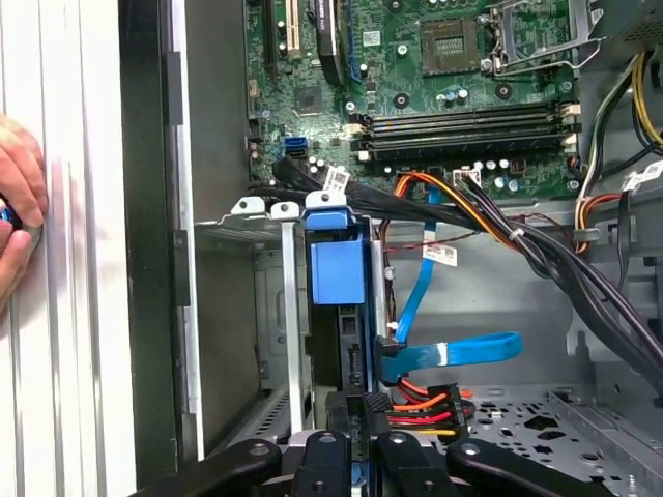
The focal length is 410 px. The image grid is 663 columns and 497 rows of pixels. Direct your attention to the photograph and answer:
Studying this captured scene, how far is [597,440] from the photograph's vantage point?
0.228 metres

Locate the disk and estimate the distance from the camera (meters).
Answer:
(337, 264), 0.175 meters

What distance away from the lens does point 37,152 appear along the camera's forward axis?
365 millimetres

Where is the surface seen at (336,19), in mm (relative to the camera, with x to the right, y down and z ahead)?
(4, -145, 251)

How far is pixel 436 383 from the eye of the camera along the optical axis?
1.065 ft

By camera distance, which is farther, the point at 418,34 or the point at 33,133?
the point at 33,133

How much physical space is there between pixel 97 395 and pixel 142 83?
0.986 feet

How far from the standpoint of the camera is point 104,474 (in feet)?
1.172

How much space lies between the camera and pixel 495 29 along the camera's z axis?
0.302 metres

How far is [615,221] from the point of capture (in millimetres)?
252

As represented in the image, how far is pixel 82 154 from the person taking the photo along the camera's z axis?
1.204ft

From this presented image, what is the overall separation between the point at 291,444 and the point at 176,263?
3.64 inches

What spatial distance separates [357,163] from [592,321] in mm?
189

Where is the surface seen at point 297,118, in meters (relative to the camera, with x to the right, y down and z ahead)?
(-0.025, -0.107, 0.324)

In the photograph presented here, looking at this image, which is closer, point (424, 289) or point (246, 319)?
point (424, 289)

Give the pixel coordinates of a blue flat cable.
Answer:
[456,352]

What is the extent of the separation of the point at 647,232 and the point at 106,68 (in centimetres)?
43.6

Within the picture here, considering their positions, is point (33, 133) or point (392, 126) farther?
point (33, 133)

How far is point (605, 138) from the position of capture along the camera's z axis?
0.301m
